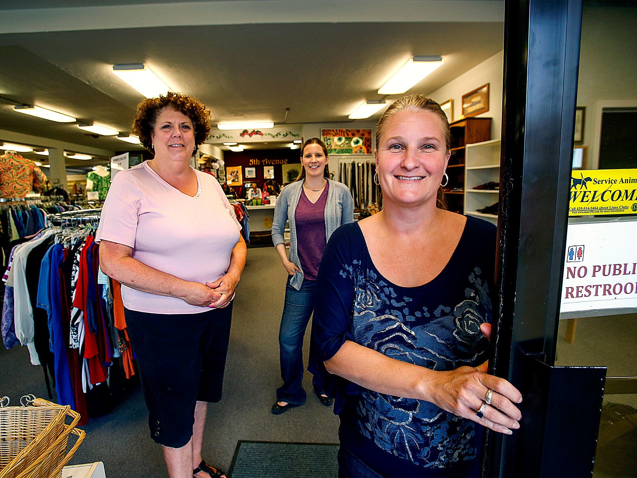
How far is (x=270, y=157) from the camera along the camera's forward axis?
46.4 feet

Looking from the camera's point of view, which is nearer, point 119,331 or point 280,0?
point 119,331

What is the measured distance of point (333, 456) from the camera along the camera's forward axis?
1883mm

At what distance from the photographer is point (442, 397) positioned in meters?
0.64

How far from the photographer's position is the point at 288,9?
321 cm

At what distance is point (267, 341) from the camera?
335 centimetres

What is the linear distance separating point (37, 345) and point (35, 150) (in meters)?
11.6

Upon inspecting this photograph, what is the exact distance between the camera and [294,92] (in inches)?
230

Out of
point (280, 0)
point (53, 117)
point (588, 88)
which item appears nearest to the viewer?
point (588, 88)

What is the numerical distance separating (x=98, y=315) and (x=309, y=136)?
806 cm

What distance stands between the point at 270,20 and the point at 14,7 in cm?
241

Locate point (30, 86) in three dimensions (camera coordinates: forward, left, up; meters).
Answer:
(4.95, 4.43, 2.35)

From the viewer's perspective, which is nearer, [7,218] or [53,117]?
[7,218]

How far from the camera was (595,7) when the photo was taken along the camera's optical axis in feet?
1.47

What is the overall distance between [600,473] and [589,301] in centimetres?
30

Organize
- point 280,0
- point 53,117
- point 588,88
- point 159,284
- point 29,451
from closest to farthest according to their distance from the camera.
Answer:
point 588,88 → point 29,451 → point 159,284 → point 280,0 → point 53,117

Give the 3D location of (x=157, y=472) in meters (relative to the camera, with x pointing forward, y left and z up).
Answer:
(1.79, 0.89, -1.29)

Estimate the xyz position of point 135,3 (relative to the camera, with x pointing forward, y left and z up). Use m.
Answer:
(3.10, 1.75, 2.26)

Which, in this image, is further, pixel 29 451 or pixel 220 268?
pixel 220 268

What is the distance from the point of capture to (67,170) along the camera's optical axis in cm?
2216

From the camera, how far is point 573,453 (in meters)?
0.41

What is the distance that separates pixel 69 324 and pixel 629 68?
8.65 feet

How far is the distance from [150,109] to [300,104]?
5.75 metres
